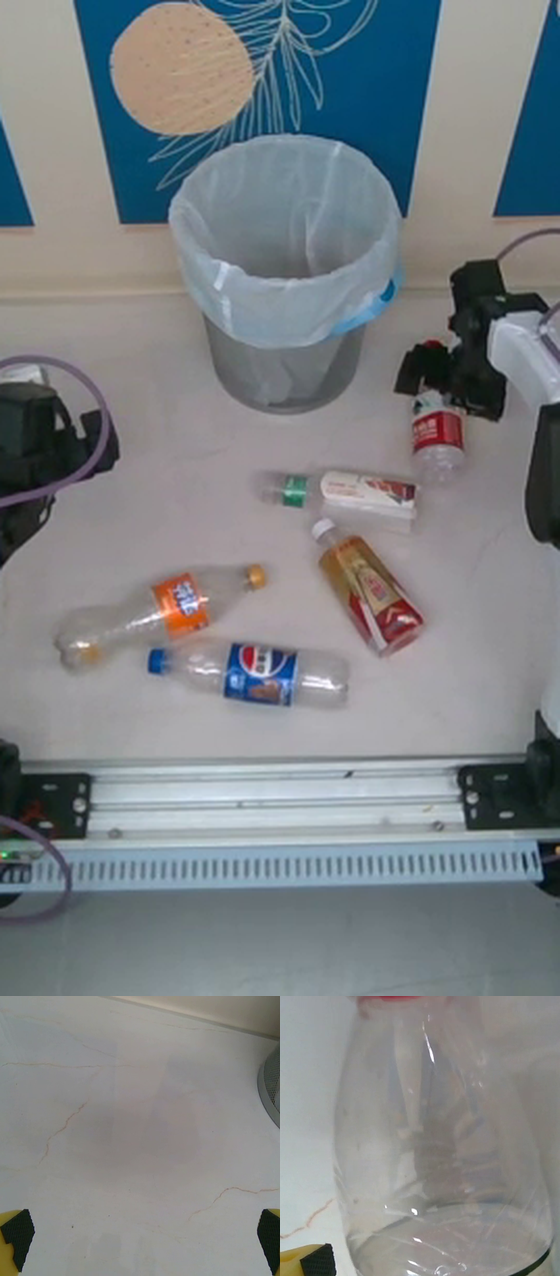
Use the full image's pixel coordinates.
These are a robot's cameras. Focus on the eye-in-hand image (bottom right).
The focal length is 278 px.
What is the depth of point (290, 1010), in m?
0.124
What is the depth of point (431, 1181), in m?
0.120
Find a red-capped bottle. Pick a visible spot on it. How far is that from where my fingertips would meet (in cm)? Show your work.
Where the fingertips would meet: pixel (457, 1258), depth: about 9.4 cm
Red-capped bottle: pixel (441, 1167), depth: about 11.9 cm
Forward = object depth - fingertip depth = 11.9 - 9.4 = 2.5 cm
Right of the fingertips: about -0.7 cm
Down from the fingertips: about -3.0 cm
Straight-line distance = sqrt(forward^2 + right^2 + down^2) = sqrt(2.5^2 + (-0.7)^2 + (-3.0)^2) = 4.0 cm
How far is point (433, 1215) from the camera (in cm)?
12.1
